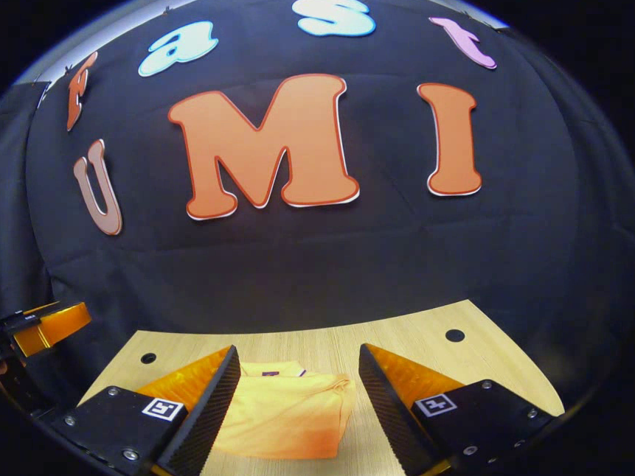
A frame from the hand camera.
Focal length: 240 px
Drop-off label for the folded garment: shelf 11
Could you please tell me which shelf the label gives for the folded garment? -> Shelf 11.
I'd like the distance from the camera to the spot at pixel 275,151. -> 16.5 inches
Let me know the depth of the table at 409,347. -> 18.6 inches
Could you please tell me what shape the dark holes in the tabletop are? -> They look round.
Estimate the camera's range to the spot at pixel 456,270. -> 22.1 inches
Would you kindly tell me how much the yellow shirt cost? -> The photo can't show its price.
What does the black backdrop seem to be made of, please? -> It seems to be made of fabric.
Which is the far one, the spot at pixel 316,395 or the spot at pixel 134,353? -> the spot at pixel 134,353
